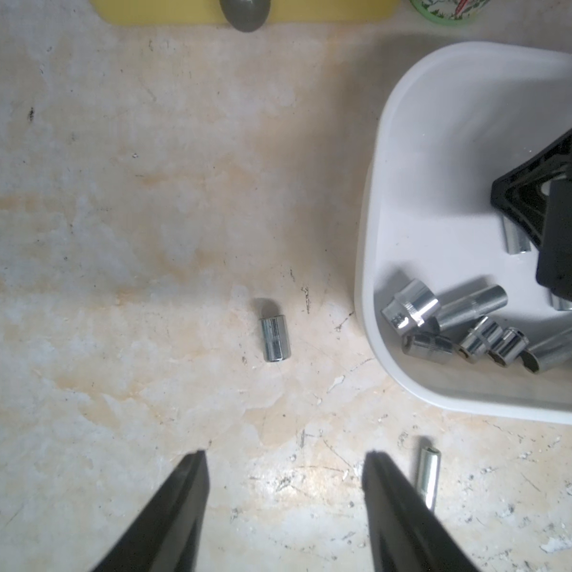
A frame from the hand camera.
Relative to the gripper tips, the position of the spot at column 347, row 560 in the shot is lower.
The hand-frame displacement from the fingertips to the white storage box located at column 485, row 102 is 10.9 cm right, 9.4 cm up and 14.3 cm forward.
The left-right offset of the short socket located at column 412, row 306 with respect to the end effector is 7.1 cm right.
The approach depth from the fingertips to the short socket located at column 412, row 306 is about 10.2 cm.
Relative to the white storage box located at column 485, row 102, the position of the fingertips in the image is lower.
